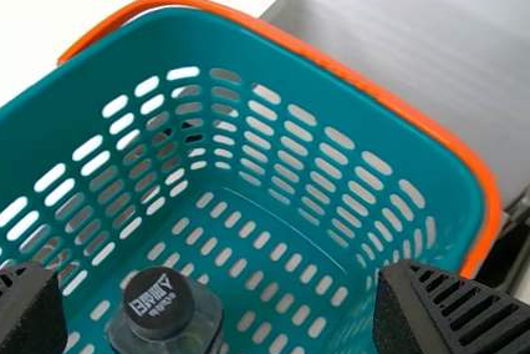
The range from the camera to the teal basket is 441 mm.
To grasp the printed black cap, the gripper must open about 39 mm.
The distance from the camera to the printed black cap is 272 mm.
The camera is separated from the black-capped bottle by 266 mm.
